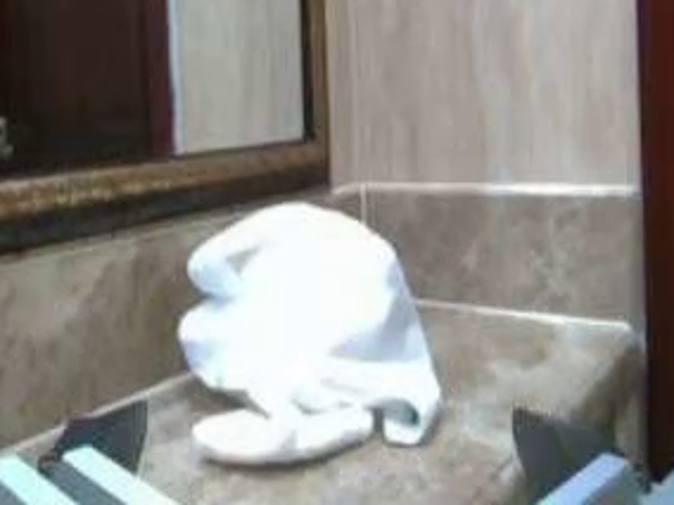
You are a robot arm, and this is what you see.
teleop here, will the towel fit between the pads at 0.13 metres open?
no
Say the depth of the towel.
0.685 metres
